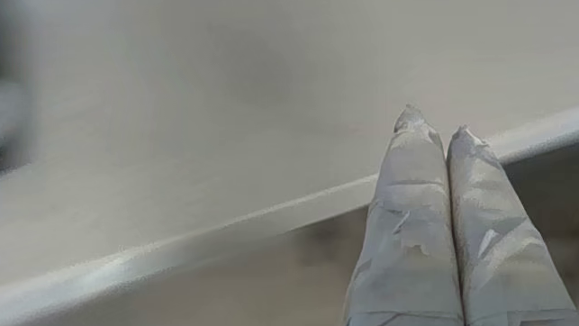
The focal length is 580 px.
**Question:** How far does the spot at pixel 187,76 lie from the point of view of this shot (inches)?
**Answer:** 23.9 in

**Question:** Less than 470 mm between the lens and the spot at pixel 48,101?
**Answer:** nope

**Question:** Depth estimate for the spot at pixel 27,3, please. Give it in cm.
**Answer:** 69.5 cm

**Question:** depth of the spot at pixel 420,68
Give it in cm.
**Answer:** 60.6 cm

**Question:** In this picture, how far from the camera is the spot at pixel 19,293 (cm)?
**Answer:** 45.3 cm

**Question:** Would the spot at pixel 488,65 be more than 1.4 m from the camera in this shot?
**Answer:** nope

